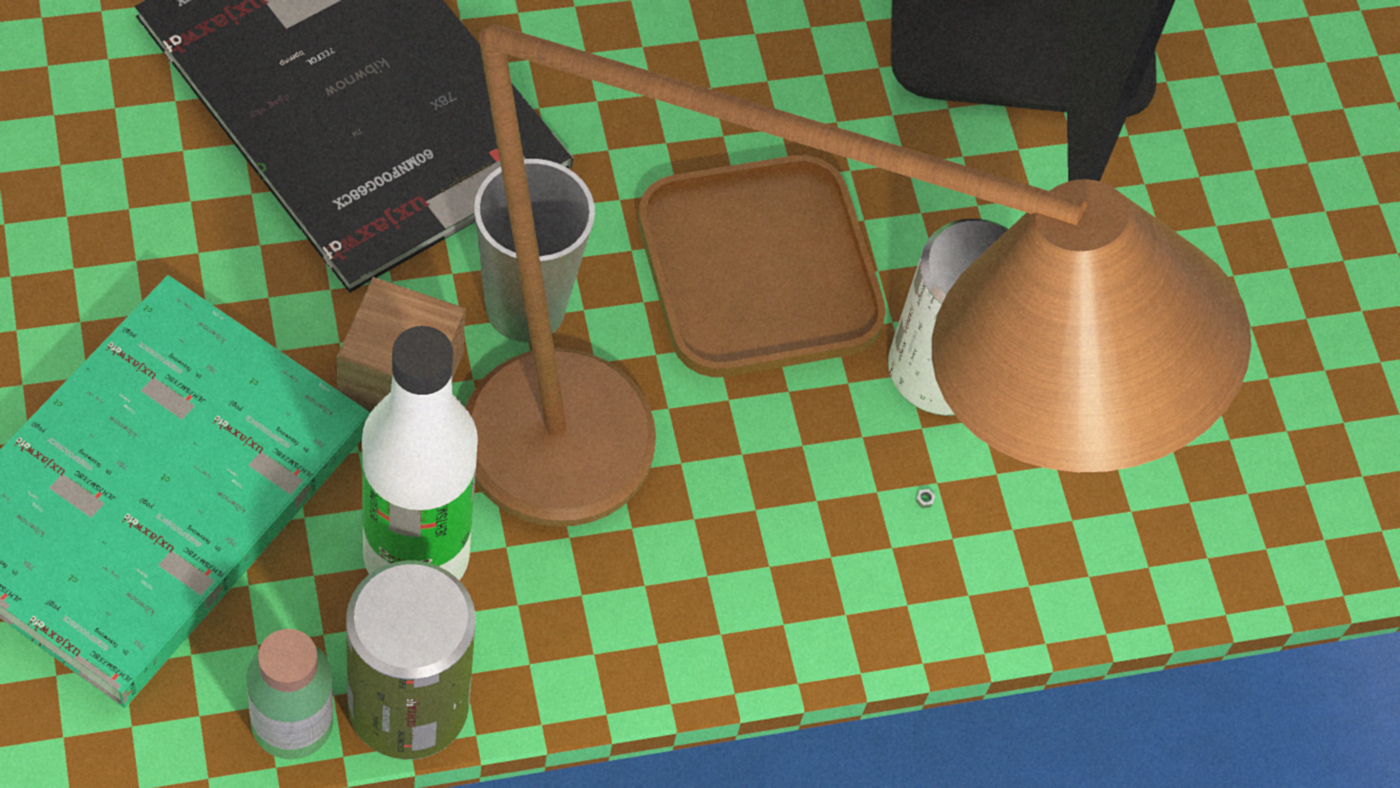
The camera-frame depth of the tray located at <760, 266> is 5.6 ft.
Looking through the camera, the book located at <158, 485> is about 5.1 ft away.
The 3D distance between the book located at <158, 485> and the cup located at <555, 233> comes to 0.9 ft.
